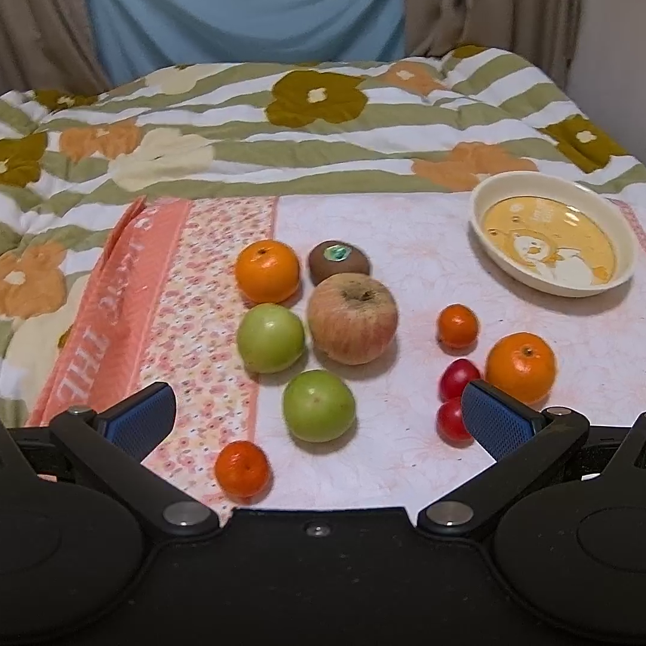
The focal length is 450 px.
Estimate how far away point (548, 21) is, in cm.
123.9
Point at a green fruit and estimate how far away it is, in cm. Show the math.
Pixel: (318, 406)
Edges: (282, 406), (355, 406)
Size in the image = 355 - 282 = 73 px
Physical size ≈ 5.1 cm
Distance = focal length × physical size / size in the image = 450 × 5.1 / 73 = 31.4 cm
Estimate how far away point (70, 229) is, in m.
0.84
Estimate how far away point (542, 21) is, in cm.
125.8
